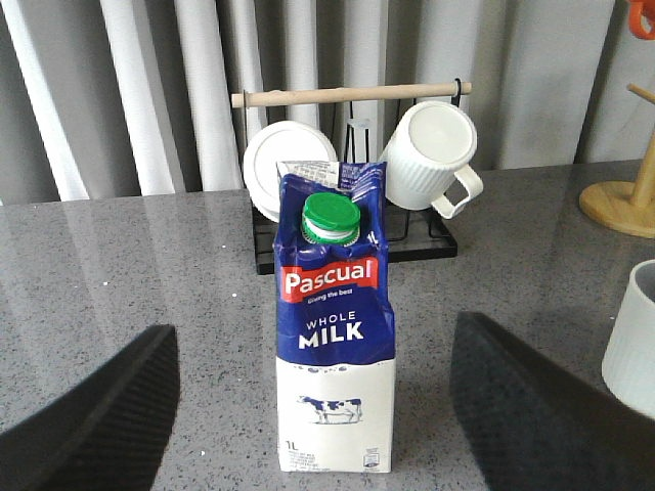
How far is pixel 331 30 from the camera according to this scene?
0.627m

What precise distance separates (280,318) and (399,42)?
0.501 m

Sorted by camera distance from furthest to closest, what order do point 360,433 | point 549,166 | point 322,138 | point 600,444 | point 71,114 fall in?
point 549,166 → point 71,114 → point 322,138 → point 360,433 → point 600,444

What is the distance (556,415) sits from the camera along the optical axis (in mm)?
73

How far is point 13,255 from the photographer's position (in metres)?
0.570

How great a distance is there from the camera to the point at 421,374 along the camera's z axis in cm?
41.2

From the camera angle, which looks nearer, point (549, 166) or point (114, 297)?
point (114, 297)

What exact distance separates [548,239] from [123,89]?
1.747ft

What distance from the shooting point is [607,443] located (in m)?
0.065

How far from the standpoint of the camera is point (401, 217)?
611 millimetres

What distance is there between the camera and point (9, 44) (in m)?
0.604

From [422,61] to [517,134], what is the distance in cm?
18.6

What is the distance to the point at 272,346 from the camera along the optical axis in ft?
1.453

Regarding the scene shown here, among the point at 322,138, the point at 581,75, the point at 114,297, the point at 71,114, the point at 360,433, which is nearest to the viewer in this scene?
the point at 360,433

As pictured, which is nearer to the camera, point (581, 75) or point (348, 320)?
point (348, 320)

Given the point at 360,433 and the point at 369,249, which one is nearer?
the point at 369,249

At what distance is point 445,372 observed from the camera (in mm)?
412

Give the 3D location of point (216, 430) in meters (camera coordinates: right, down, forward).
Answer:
(-0.082, 0.152, 0.370)

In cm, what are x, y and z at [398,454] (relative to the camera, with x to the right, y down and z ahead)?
(4.9, 16.1, 35.1)

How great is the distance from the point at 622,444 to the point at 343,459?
292 mm

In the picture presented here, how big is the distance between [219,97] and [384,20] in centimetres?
22.1

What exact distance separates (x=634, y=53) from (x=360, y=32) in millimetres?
385

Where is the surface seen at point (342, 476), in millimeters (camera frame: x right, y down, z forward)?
(10, 170, 339)
